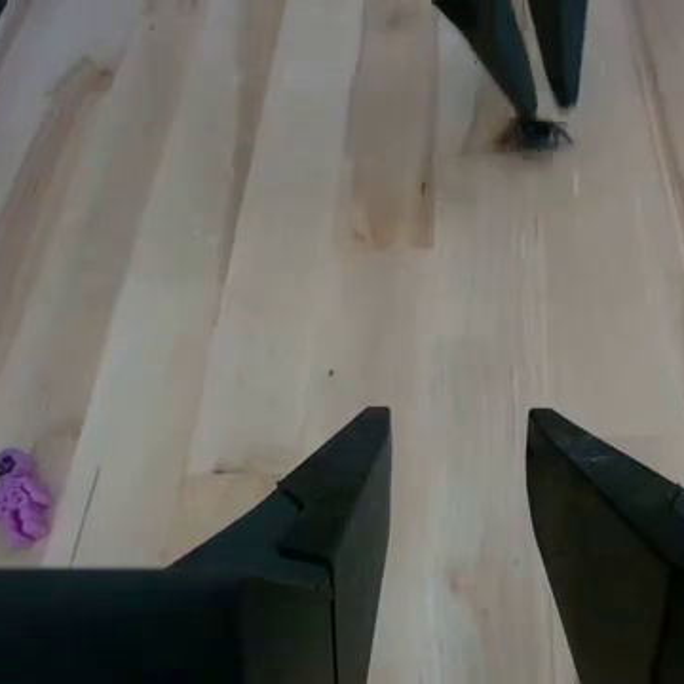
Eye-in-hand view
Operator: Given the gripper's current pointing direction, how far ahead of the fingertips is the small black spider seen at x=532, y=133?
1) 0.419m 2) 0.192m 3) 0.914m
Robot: 2
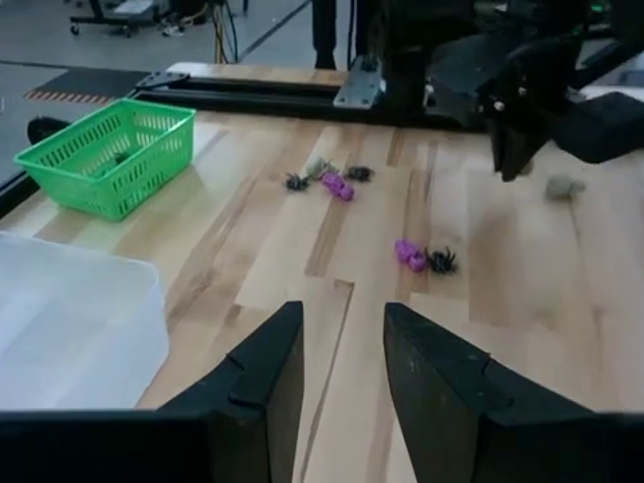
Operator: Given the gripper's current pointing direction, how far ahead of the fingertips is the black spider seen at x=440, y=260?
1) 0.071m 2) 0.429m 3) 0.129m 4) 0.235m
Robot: 4
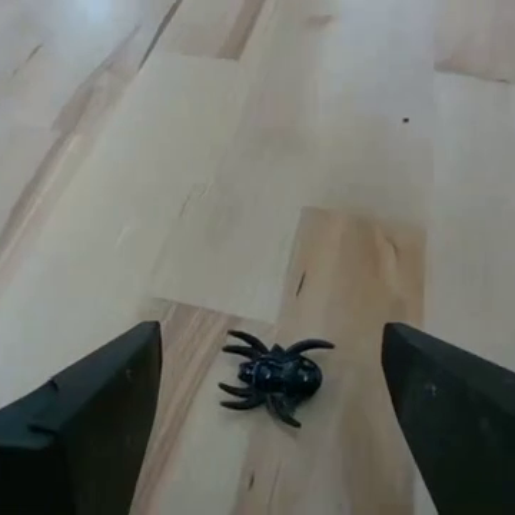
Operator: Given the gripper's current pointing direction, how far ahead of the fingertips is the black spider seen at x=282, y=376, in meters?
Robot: 0.013m.
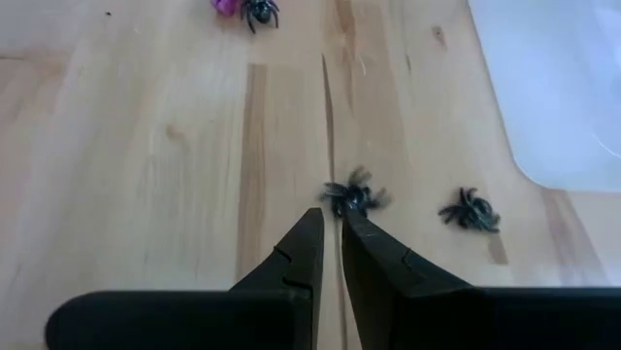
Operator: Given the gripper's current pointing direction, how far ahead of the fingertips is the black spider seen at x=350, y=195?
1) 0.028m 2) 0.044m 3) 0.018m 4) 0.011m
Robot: 2
